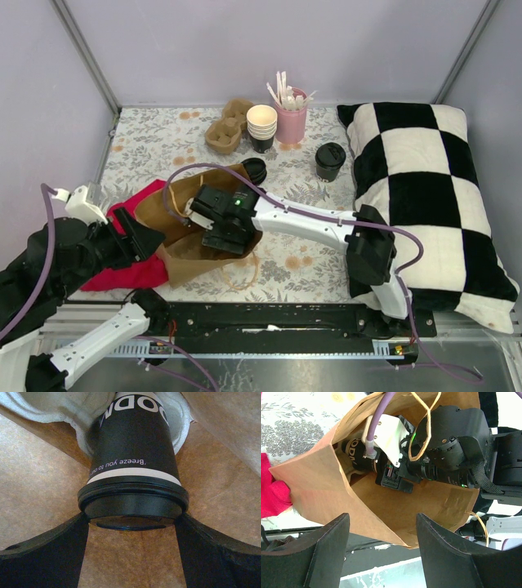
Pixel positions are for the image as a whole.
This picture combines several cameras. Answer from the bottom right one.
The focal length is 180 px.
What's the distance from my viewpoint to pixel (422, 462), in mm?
around 265 millimeters

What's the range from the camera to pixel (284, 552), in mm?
around 61 millimeters

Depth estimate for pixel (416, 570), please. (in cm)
around 56.6 centimeters

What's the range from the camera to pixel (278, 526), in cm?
around 36.8 centimeters

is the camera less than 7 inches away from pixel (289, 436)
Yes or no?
no

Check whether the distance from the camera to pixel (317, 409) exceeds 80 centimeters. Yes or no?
no

